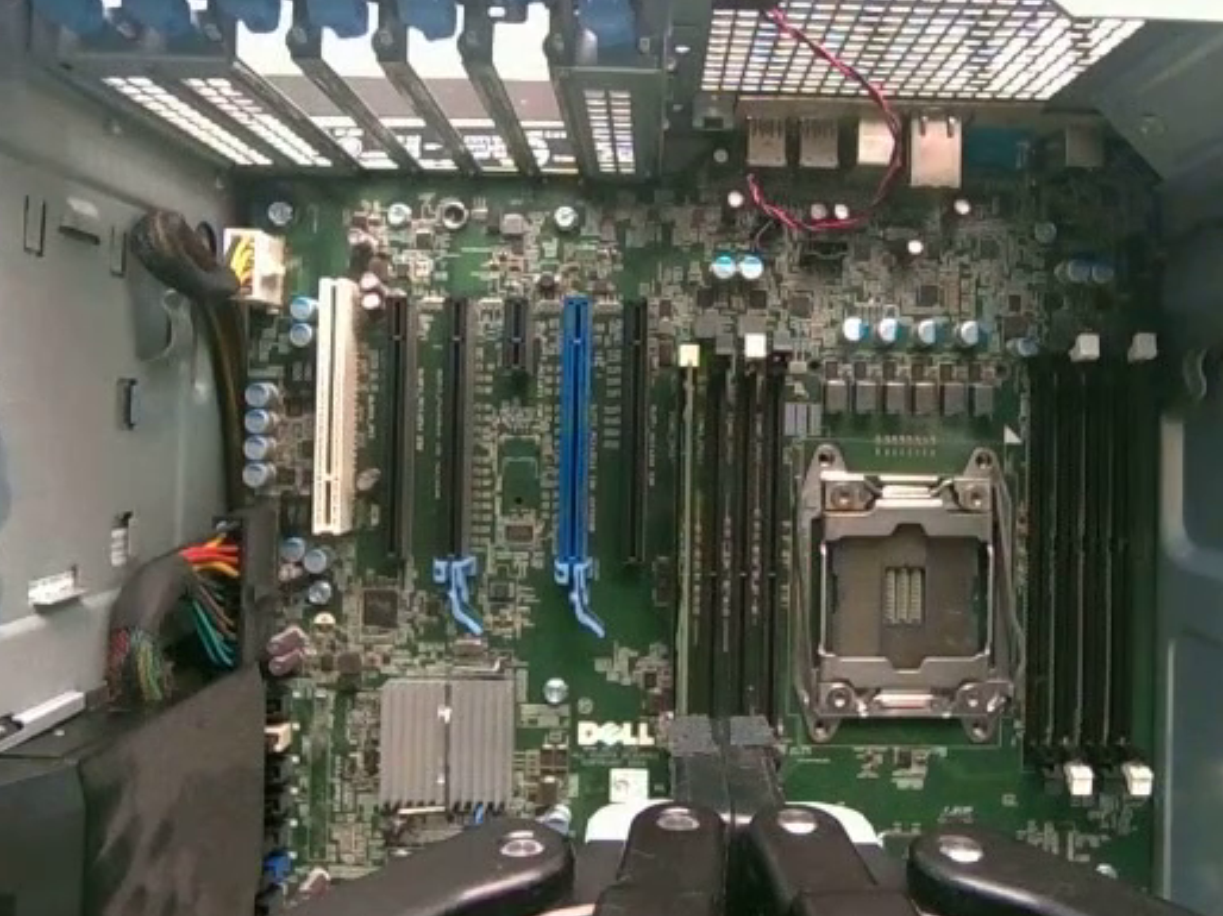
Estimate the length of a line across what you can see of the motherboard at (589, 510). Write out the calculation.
True size: about 30.7 cm
Edge pixels: (282, 513), (1153, 505)
Size in the image = sqrt((1153 - 282)^2 + (513 - 505)^2) = 871 px
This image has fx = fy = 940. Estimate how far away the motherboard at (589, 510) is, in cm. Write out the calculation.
Distance from the camera = focal length * true size / size in the image = 940 * 30.7 / 871 = 33.1 cm
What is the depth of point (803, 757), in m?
0.33
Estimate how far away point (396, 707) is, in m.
0.32
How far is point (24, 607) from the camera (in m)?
0.22
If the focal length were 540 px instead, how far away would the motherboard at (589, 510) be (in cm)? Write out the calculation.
Distance from the camera = focal length * true size / size in the image = 540 * 30.7 / 871 = 19.0 cm
